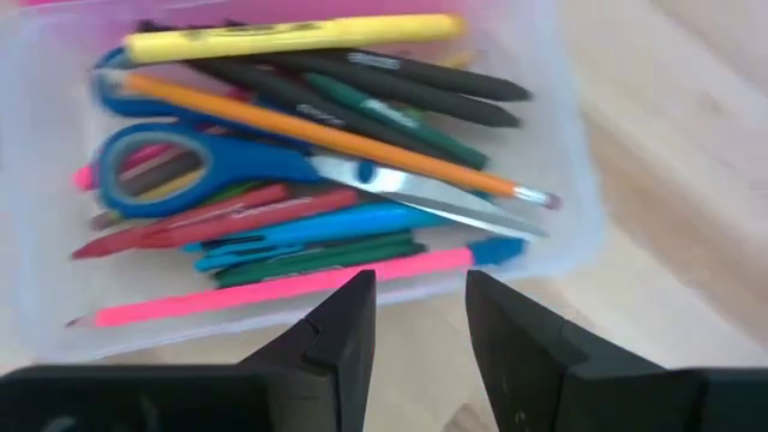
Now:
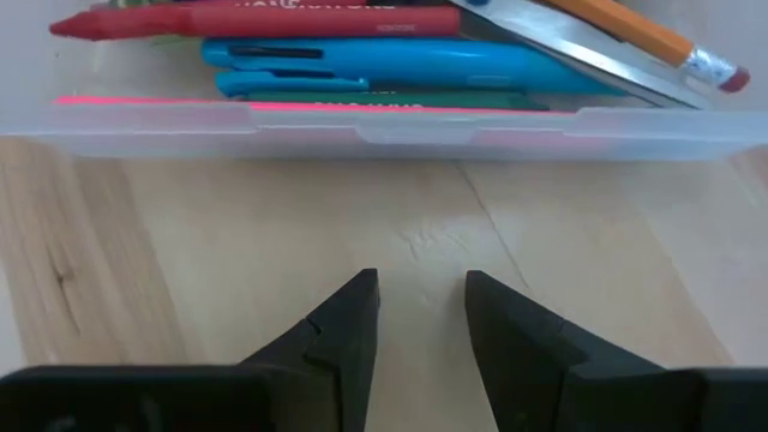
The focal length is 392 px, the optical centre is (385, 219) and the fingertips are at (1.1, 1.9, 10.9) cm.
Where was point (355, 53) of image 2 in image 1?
[289, 231]
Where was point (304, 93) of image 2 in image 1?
[259, 262]
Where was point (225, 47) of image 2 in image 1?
[197, 244]
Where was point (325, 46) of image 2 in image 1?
[267, 231]
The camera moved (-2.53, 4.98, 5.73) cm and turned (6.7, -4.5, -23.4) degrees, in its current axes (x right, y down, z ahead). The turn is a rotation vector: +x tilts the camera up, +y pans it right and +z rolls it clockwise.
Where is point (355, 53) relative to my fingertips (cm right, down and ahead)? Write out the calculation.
In image 1: (289, 231)
Lens distortion: small
With the camera's turn undone = (289, 231) rotated by (-6.7, 4.5, 23.4) degrees = (314, 243)
Shift in y = 243 - 53 = 190 px
Pixels from centre = 243 - 219 = 24 px
Depth = (focal length * move down - pixels from centre * move ahead) / shift = (392 * 4.98 - 24 * 5.73) / 190 = (1952.16 - 137.52) / 190 = 1814.64 / 190 = 9.6 cm
Right of the camera = (x - centre x) * depth / focal length = (355 - 385) * 9.6 / 392 = -0.7 cm
Down from the camera = (y - centre y) * depth / focal length = (53 - 219) * 9.6 / 392 = -4.1 cm
From the fingertips = (right, down, depth) - fingertips = (-0.7, -4.1, 9.6) - (1.1, 1.9, 10.9) = (-1.8, -6.0, -1.3) cm
Is that point where the fingertips would close? no
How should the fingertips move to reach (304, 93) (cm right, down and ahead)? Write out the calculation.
In image 1: (259, 262)
Lens distortion: small
With the camera's turn undone = (259, 262) rotated by (-6.7, 4.5, 23.4) degrees = (274, 259)
Shift in y = 259 - 93 = 166 px
Pixels from centre = 259 - 219 = 40 px
Depth = (focal length * move down - pixels from centre * move ahead) / shift = (392 * 4.98 - 40 * 5.73) / 166 = (1952.16 - 229.2) / 166 = 1722.96 / 166 = 10.4 cm
Right of the camera = (x - centre x) * depth / focal length = (304 - 385) * 10.4 / 392 = -2.1 cm
Down from the camera = (y - centre y) * depth / focal length = (93 - 219) * 10.4 / 392 = -3.3 cm
From the fingertips = (right, down, depth) - fingertips = (-2.1, -3.3, 10.4) - (1.1, 1.9, 10.9) = (-3.2, -5.2, -0.5) cm
Is that point where the fingertips would close? no
